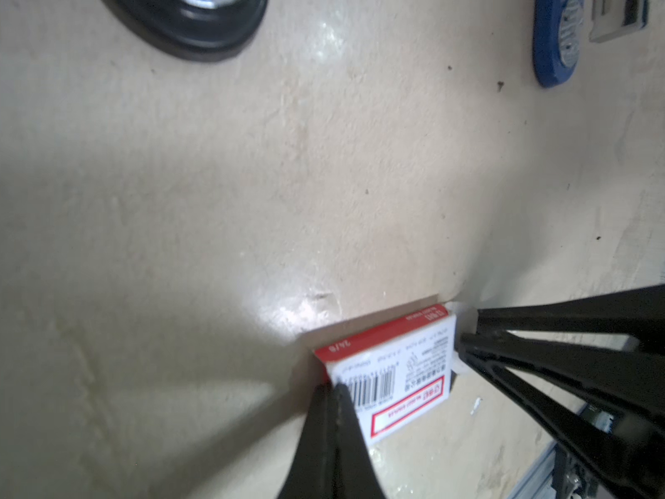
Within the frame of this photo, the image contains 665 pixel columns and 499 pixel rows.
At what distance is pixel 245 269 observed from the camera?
81 millimetres

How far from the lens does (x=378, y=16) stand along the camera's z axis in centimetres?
8.9

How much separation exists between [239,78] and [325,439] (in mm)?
88

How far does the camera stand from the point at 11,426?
0.196 feet

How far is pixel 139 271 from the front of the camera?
67mm

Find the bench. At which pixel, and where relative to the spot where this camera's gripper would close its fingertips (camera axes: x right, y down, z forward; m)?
(206, 194), offset (-0.031, -0.061, -0.024)

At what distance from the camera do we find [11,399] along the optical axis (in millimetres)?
59

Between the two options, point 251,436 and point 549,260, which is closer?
point 251,436

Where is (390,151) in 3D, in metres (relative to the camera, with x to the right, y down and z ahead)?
(0.021, -0.034, 0.102)

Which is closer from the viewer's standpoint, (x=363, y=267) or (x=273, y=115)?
(x=273, y=115)

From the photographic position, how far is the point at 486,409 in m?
0.183

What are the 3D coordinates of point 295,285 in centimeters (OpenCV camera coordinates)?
(-1.2, 1.1, 9.0)

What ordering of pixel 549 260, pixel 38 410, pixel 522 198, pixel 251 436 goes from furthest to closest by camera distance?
pixel 549 260 → pixel 522 198 → pixel 251 436 → pixel 38 410

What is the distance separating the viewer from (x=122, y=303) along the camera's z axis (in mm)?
66

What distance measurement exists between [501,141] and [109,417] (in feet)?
0.591

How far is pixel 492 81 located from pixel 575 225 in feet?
0.487

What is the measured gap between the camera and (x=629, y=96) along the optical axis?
22.8cm

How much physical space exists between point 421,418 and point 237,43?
6.43 inches
